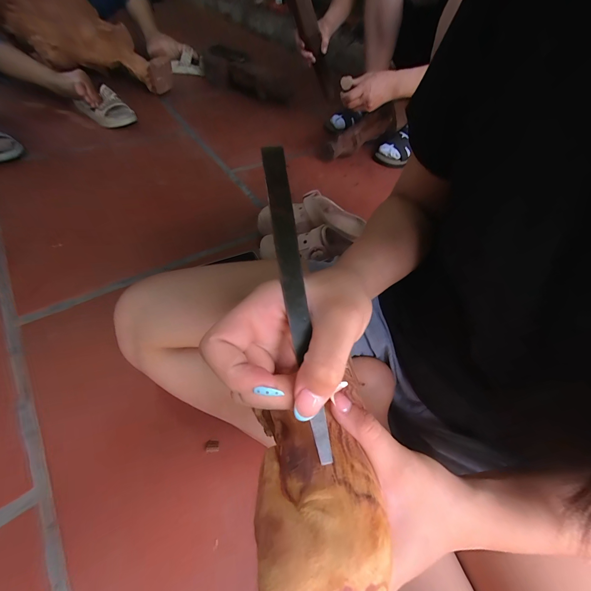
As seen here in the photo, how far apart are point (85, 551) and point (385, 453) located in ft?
1.19

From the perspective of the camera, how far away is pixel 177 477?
1.100 ft

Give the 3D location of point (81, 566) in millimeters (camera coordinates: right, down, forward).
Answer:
(-227, 288, 284)

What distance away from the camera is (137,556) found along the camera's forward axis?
290 mm

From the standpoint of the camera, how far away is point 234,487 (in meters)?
0.33

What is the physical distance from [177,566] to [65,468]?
0.581ft

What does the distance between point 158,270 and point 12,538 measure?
40.1 cm

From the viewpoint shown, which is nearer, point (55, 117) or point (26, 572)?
point (26, 572)

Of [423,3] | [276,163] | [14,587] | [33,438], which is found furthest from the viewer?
[423,3]

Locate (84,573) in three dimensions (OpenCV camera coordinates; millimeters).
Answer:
(-222, 292, 281)

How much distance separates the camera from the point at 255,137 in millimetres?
1044

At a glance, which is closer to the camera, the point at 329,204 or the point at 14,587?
the point at 14,587

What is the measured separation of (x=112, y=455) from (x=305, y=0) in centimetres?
107.7

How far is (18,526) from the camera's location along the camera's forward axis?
0.30 metres

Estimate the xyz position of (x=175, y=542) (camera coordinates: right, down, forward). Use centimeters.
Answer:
(-13.5, 27.6, 29.9)

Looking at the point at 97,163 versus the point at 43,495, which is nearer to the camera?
the point at 43,495

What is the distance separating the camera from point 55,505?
0.31 metres

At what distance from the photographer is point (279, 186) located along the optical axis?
174 mm

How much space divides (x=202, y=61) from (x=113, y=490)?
1.50m

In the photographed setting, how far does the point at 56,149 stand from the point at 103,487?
33.16 inches

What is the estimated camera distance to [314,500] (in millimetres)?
121

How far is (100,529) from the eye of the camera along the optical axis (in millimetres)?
302

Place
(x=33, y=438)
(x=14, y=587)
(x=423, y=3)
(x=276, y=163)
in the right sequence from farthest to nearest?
(x=423, y=3) > (x=33, y=438) > (x=14, y=587) > (x=276, y=163)
